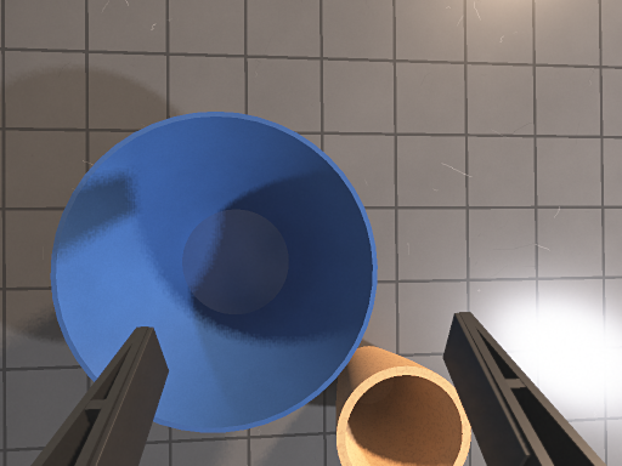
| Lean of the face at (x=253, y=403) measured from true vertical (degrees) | 30 |
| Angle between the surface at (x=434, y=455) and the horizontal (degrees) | 82 |
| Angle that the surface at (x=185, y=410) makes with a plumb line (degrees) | 29 |
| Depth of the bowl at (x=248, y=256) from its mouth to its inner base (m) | 0.058 |
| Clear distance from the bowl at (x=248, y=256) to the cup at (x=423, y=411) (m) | 0.008 |
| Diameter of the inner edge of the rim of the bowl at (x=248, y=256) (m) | 0.130 |
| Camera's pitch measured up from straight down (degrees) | 5 |
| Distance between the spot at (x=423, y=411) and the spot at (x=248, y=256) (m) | 0.124 |
